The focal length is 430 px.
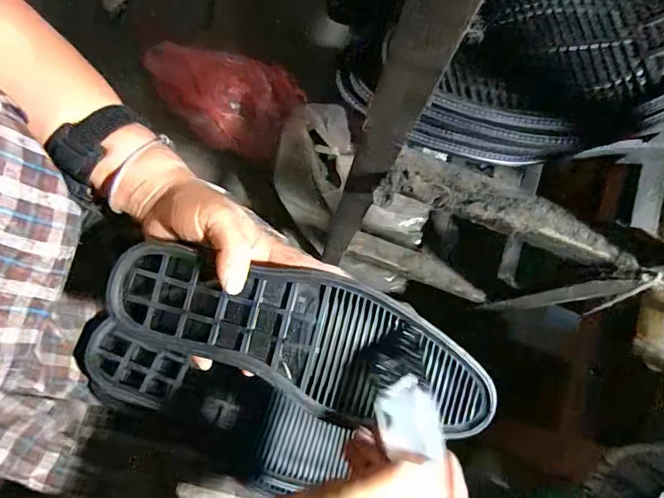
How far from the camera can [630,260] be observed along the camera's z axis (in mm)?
290

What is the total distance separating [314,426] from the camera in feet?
1.28

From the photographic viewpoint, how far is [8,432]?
31.3 cm

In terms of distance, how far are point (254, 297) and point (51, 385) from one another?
0.20 metres

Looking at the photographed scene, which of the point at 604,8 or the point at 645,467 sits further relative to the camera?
the point at 645,467

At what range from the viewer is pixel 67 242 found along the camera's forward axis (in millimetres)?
293

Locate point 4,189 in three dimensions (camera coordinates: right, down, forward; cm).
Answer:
(-18.4, -3.3, 24.4)

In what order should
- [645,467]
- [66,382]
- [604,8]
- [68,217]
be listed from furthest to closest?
[66,382], [645,467], [68,217], [604,8]

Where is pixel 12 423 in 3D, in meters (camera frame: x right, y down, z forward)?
(-0.233, 0.128, 0.317)

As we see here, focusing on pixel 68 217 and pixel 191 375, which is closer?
pixel 68 217

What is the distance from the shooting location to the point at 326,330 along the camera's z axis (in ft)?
1.01

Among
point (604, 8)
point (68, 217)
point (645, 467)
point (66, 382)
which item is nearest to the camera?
point (604, 8)

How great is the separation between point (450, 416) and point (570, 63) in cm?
24.5

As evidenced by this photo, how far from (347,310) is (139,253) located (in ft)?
0.50

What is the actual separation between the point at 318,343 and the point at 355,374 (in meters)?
0.03

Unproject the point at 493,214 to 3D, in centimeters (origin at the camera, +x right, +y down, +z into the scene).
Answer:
(10.8, -2.3, 29.0)

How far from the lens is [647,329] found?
0.38 meters

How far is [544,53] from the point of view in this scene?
262mm

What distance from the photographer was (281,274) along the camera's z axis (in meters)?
0.30

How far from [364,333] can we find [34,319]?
226mm

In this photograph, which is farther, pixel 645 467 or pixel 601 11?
pixel 645 467

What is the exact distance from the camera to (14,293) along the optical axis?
0.912 feet

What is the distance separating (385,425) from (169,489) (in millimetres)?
204
